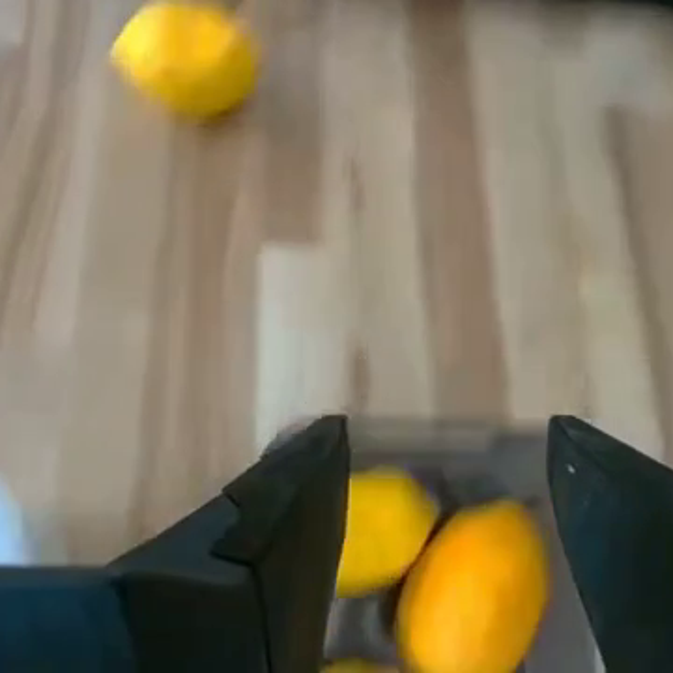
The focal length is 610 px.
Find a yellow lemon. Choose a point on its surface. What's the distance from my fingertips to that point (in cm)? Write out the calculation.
Where the fingertips would meet: at (456, 448), depth ≈ 11.0 cm
Yellow lemon: at (389, 503), depth ≈ 25.1 cm
Ahead = object depth - fingertip depth = 25.1 - 11.0 = 14.1 cm
Right of the fingertips ≈ -1.5 cm
Down from the fingertips ≈ 4.8 cm
Straight-line distance = √(ahead² + right² + down²) = √(14.1² + (-1.5)² + 4.8²) = 15.0 cm
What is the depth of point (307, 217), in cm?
33.7
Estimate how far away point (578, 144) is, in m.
0.391
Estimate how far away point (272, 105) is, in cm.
35.4
